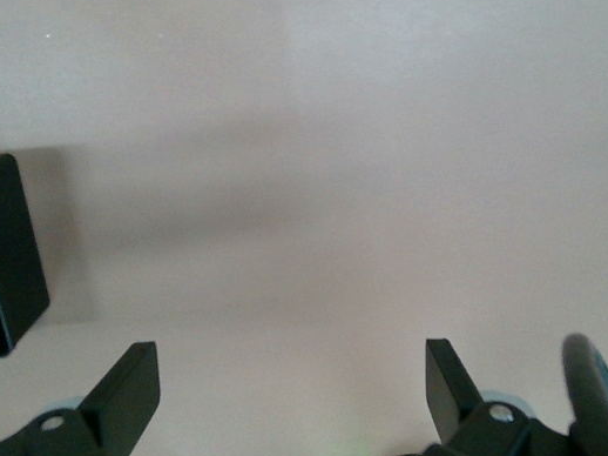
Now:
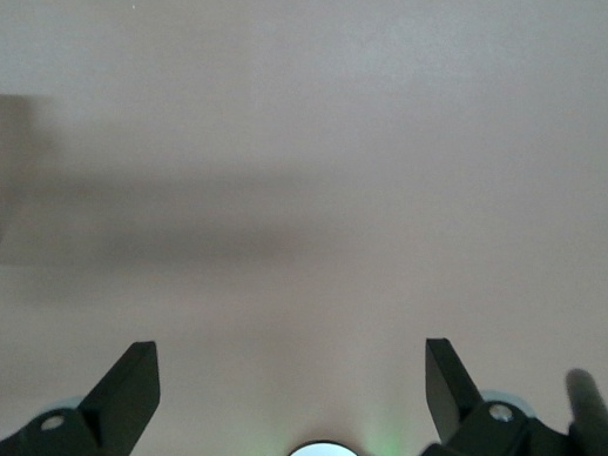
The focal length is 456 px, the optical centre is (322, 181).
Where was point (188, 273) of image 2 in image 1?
[251, 307]
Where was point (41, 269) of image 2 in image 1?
[97, 321]
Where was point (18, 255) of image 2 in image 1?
[71, 310]
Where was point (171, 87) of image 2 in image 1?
[212, 118]
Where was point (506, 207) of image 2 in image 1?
[580, 202]
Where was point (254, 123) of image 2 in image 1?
[305, 146]
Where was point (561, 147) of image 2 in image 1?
out of view
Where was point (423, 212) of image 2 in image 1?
[492, 217]
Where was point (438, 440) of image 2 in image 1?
on the gripper
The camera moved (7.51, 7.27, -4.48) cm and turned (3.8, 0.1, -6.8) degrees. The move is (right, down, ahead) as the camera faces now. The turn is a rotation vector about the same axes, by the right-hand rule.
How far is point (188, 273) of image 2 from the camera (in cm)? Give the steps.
Match in image 1: (251, 307)
Lens distortion: small
Without the rotation = (251, 307) rotated by (-3.8, -0.1, 6.8) degrees = (232, 331)
Parallax in y = 331 - 273 = 58 px
Pixels from centre = 331 - 181 = 150 px
Depth = (focal length * move down - pixels from centre * move ahead) / parallax = (456 * 7.27 - 150 * (-4.48)) / 58 = (3315.12 - (-672)) / 58 = 3987.12 / 58 = 68.7 cm
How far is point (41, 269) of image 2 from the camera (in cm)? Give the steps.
Match in image 1: (97, 321)
Lens distortion: small
Without the rotation = (97, 321) rotated by (-3.8, -0.1, 6.8) degrees = (74, 326)
Parallax in y = 326 - 269 = 57 px
Pixels from centre = 326 - 181 = 145 px
Depth = (focal length * move down - pixels from centre * move ahead) / parallax = (456 * 7.27 - 145 * (-4.48)) / 57 = (3315.12 - (-649.6)) / 57 = 3964.72 / 57 = 69.6 cm
